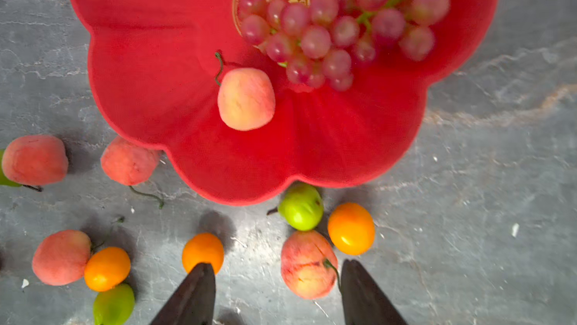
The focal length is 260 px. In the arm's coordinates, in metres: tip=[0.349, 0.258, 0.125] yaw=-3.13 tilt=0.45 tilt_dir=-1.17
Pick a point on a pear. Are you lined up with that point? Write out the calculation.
Pear: pixel (301, 206)
Spot straight below the gripper: (296, 195)
Error right in the image: about 0.003 m
Error up in the image: about -0.007 m
Image right, in the arm's axes = (cos(yaw), sin(yaw)) = (cos(-3.13), sin(-3.13)) = (-1.000, -0.012)
Image up, in the arm's axes = (-sin(yaw), cos(yaw)) = (0.012, -1.000)
Move = error right * image right + error up * image up = 0.003 * (-1.000, -0.012) + (-0.007) * (0.012, -1.000) = (-0.003, 0.007) m
Goal = tip + move = (0.349, 0.258) + (-0.003, 0.007) = (0.346, 0.265) m
Length of the move = sqrt((-0.003)^2 + 0.007^2) = 0.008 m
Lined up (within 0.02 m)? 0.008 < 0.02, so yes
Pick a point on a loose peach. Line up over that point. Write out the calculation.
Loose peach: pixel (310, 266)
Spot straight below the gripper: (296, 195)
Error right in the image: about 0.010 m
Error up in the image: about -0.043 m
Image right, in the arm's axes = (cos(yaw), sin(yaw)) = (cos(-3.13), sin(-3.13)) = (-1.000, -0.012)
Image up, in the arm's axes = (-sin(yaw), cos(yaw)) = (0.012, -1.000)
Move = error right * image right + error up * image up = 0.010 * (-1.000, -0.012) + (-0.043) * (0.012, -1.000) = (-0.011, 0.043) m
Goal = tip + move = (0.349, 0.258) + (-0.011, 0.043) = (0.338, 0.301) m
Length of the move = sqrt((-0.011)^2 + 0.043^2) = 0.044 m
Lined up before moving (within 0.02 m)? 0.044 >= 0.02, so no
